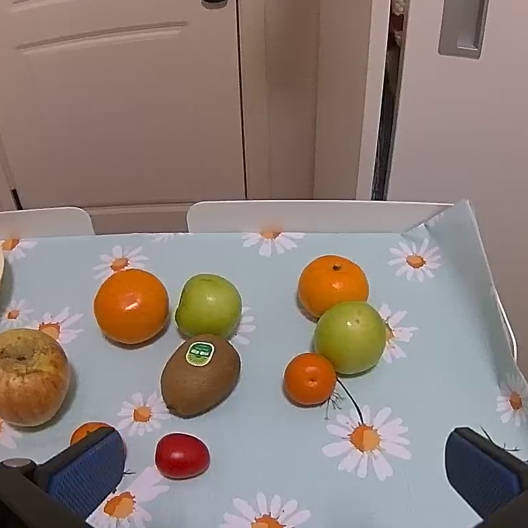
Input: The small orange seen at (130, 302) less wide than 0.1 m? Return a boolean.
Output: true
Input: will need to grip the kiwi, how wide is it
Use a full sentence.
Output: The span of the kiwi from edge to edge is 0.064 m.
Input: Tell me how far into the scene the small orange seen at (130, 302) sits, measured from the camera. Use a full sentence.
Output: In this image, the depth of the small orange seen at (130, 302) is roughly 0.380 m.
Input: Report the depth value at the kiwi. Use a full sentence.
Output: The distance between the lens and the kiwi is 0.343 m.
